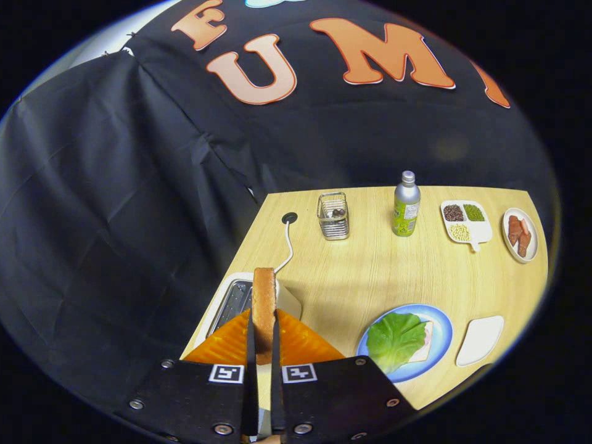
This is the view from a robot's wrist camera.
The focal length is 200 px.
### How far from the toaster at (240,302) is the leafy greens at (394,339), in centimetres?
The real-world distance between the leafy greens at (394,339) and the toaster at (240,302) is approximately 31.6 centimetres.

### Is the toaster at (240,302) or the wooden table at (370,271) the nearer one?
When the toaster at (240,302) and the wooden table at (370,271) are compared by distance to the camera, the closer is the toaster.

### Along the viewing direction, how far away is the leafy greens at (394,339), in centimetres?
The depth at the leafy greens at (394,339) is 28.8 centimetres.

